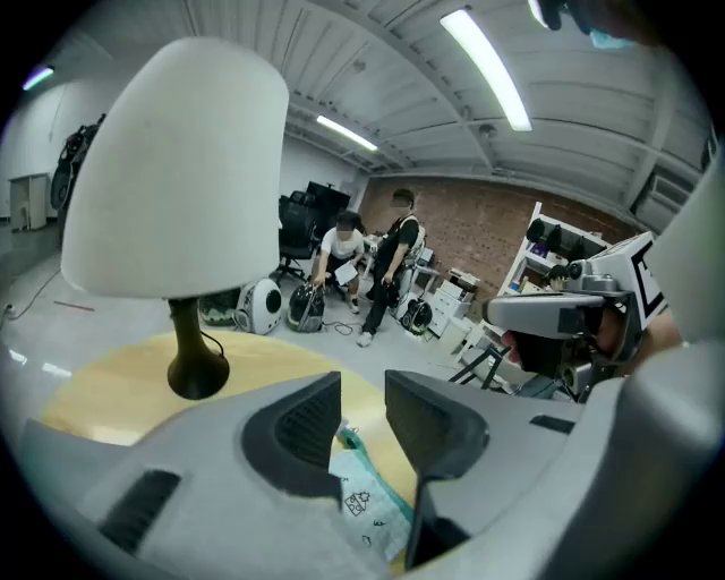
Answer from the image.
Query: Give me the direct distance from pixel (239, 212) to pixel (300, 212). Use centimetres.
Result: 243 cm
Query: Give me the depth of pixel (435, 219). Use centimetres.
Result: 304 cm
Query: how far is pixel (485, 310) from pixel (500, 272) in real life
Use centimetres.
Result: 273 cm
